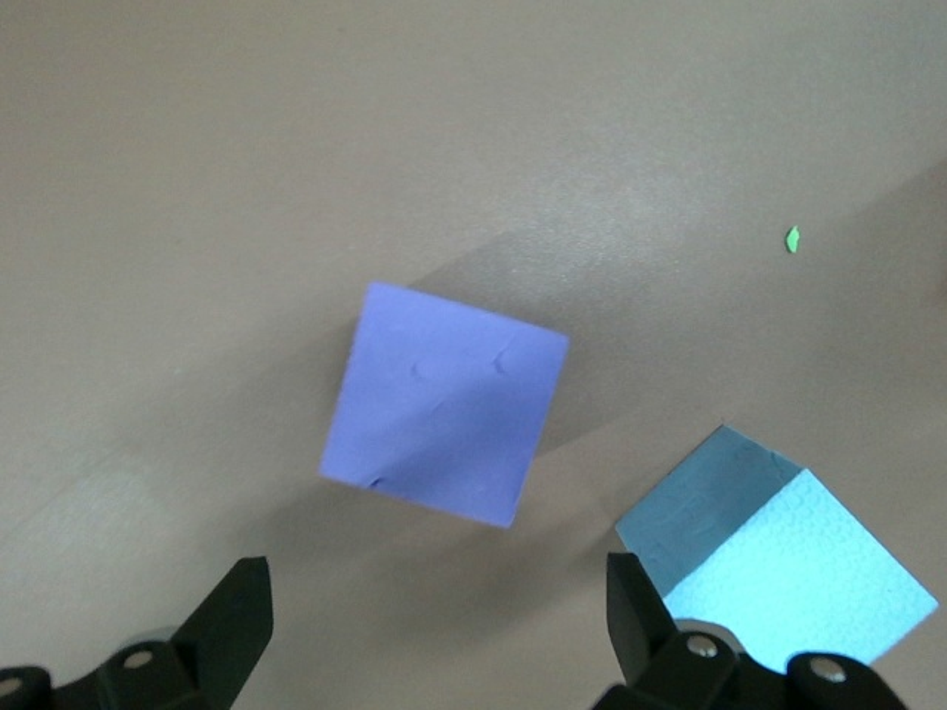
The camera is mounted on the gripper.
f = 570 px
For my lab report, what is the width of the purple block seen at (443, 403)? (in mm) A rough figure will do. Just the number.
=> 60
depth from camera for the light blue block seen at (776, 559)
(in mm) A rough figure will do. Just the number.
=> 160
